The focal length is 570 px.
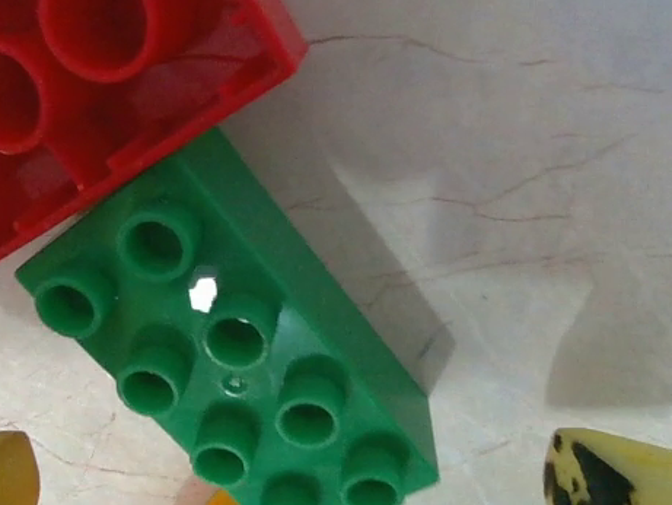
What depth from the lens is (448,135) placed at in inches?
3.31

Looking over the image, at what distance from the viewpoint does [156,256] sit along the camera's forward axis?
0.072 meters

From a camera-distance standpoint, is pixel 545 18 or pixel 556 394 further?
pixel 556 394

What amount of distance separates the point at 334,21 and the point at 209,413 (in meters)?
0.059

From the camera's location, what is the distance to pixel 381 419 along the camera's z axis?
0.277 ft

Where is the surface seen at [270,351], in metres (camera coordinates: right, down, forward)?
(-0.009, 0.014, 0.080)

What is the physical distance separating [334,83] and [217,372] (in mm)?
45

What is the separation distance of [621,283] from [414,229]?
34 millimetres

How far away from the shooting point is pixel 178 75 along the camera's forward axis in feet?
0.257

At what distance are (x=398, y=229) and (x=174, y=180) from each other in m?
0.037

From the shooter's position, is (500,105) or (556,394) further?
(556,394)

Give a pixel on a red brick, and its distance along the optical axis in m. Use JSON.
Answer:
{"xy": [41, 82], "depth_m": 0.062}

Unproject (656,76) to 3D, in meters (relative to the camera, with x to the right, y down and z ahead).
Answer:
(0.043, -0.023, 0.080)

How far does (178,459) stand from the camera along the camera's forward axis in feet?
0.378

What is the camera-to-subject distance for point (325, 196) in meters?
0.089

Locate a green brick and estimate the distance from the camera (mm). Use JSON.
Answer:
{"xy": [229, 374], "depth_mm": 82}

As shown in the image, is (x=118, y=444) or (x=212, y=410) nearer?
(x=212, y=410)

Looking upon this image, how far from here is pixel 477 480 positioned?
0.114m

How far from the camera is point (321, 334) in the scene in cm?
7.9
